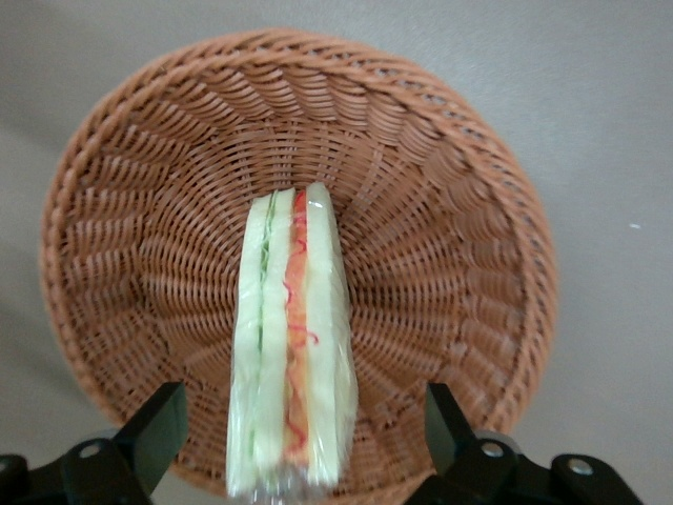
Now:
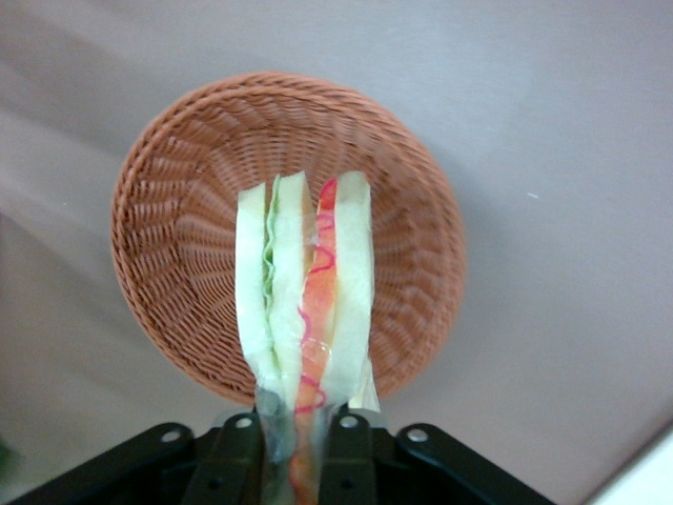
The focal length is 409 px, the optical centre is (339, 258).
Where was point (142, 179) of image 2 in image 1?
[88, 185]
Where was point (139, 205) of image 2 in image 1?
[84, 223]
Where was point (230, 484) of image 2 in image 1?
on the gripper
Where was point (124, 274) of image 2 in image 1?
[61, 318]
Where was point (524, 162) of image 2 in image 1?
[625, 179]
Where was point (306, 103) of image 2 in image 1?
[334, 81]
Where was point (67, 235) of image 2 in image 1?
out of view
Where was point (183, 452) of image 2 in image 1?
on the gripper
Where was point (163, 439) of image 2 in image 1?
on the gripper
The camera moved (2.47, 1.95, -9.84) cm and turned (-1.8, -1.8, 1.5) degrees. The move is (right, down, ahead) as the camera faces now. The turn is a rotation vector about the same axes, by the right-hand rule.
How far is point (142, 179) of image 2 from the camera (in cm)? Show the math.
In image 1: (88, 185)
Lens distortion: small
Without the rotation = (88, 185) rotated by (1.8, 1.8, -1.5) degrees = (102, 180)
Parallax in x = 102 - 142 = -40 px
Pixels from centre = 102 - 339 = -237 px
Depth = (focal length * move right - pixels from centre * move ahead) / parallax = (409 * 2.47 - (-237) * (-9.84)) / (-40) = (1010.23 - 2332.08) / (-40) = -1321.85 / (-40) = 33.0 cm
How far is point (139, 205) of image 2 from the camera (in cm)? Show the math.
In image 1: (84, 223)
Lens distortion: small
Without the rotation = (84, 223) rotated by (1.8, 1.8, -1.5) degrees = (100, 217)
Parallax in x = 100 - 139 = -39 px
Pixels from centre = 100 - 339 = -239 px
Depth = (focal length * move right - pixels from centre * move ahead) / parallax = (409 * 2.47 - (-239) * (-9.84)) / (-39) = (1010.23 - 2351.76) / (-39) = -1341.53 / (-39) = 34.4 cm
